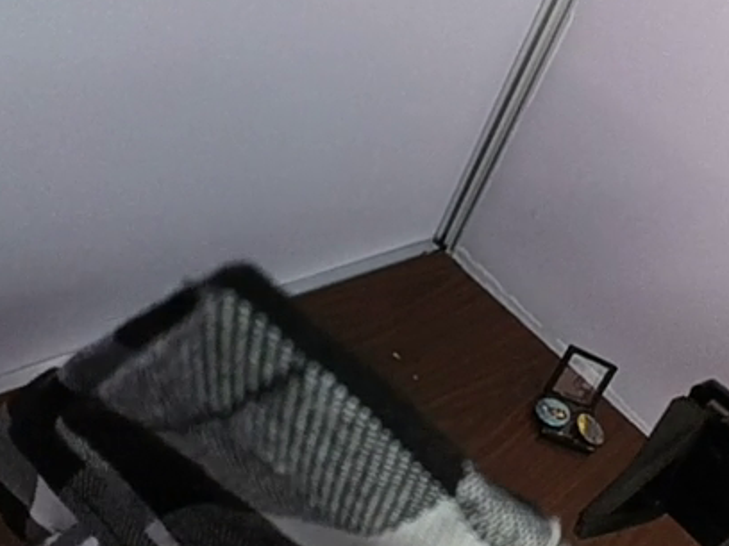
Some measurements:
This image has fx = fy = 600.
[request] Is the spot at column 229, row 24 at less than 40 cm from the camera?
[reply] No.
[request] Which is at less depth: the spot at column 594, row 438 or the spot at column 100, row 172? Answer in a sentence.
[reply] The spot at column 100, row 172 is nearer the lens.
[request] Depth estimate for the spot at column 379, row 289, please. A rough figure will do. Tell me briefly.
[reply] Depth: 79 cm.
[request] Depth estimate for the spot at column 728, row 347, please. A rough figure will do. Tell me briefly.
[reply] About 65 cm from the camera.
[request] In the actual world, the spot at column 661, row 138 is how far from the spot at column 728, row 347? A rough figure will do. Tell me briefly.
[reply] Just about 28 cm.
[request] How far is the spot at column 229, row 24 to the spot at column 379, row 289? A rough figure will do. Tell me briefly.
[reply] Looks like 41 cm.
